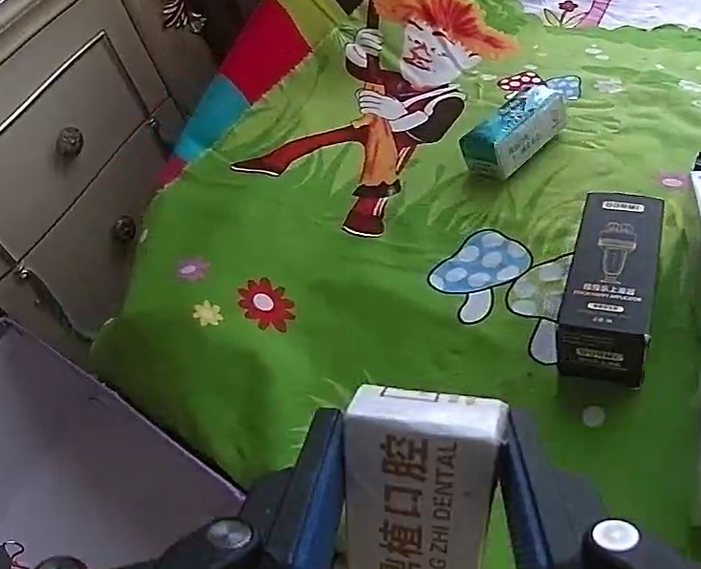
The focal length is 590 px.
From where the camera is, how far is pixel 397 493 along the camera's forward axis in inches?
4.24

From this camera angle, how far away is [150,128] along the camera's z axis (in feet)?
1.876

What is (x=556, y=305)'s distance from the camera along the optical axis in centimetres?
27.2

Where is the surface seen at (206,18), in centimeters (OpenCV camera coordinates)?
(-15.9, -27.9, 56.7)

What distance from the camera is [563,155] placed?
0.343 meters

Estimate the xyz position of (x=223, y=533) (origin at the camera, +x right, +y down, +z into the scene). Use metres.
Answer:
(-0.019, 0.036, 0.079)

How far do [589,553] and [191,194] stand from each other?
1.130 ft

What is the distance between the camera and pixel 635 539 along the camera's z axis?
68 millimetres

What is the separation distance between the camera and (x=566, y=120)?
1.194 feet

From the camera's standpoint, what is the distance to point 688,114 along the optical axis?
0.334 m

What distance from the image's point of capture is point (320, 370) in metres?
0.290

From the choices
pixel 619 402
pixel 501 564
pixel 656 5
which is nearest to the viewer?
pixel 501 564

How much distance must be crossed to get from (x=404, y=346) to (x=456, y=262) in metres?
0.059

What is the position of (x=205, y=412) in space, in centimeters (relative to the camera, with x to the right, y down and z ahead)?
(-7.4, 6.4, 28.6)

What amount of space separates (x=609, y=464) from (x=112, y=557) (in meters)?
0.349

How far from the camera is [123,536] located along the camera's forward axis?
384 millimetres

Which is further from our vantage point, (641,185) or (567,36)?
(567,36)

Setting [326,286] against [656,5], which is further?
[656,5]

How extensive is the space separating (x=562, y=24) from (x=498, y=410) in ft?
1.519

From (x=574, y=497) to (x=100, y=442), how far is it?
45.1 cm

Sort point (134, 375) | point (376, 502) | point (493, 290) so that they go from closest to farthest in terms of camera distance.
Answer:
point (376, 502) → point (493, 290) → point (134, 375)

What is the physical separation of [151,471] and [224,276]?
19.2 centimetres

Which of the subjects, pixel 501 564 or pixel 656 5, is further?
pixel 656 5
